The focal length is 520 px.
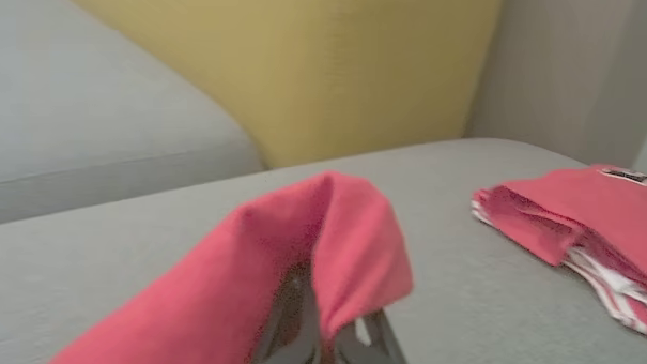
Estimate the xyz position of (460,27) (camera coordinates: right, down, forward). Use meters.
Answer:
(0.176, -0.198, 0.693)

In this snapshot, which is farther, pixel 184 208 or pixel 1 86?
pixel 1 86

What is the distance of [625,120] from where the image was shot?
0.764 metres

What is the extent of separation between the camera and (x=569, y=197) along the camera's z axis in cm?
39.7

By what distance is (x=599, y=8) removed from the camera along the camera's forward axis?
0.673 meters

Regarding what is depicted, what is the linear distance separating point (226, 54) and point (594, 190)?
0.521 meters

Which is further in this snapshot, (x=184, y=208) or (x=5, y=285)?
(x=184, y=208)

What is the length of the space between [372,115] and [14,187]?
40.6cm

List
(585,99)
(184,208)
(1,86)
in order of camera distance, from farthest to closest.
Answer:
(585,99) > (1,86) > (184,208)

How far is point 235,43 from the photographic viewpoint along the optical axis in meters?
0.731

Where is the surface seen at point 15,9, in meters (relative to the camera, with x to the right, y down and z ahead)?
(-0.532, -0.298, 0.920)

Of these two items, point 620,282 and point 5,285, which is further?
point 620,282

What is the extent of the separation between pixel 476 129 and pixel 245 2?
0.395m

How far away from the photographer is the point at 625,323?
0.328 meters

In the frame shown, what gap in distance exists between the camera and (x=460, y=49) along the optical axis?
71.3 cm

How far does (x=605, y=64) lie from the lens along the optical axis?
67.8 cm

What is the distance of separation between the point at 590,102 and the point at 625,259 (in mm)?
411

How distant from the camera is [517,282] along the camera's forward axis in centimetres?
35.0

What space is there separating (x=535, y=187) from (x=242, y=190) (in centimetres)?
23.4

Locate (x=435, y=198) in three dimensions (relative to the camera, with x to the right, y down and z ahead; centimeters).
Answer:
(9.7, 1.5, 45.4)

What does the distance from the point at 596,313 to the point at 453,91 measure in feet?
1.509

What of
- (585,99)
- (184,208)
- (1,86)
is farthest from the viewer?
(585,99)

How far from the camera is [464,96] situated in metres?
0.771
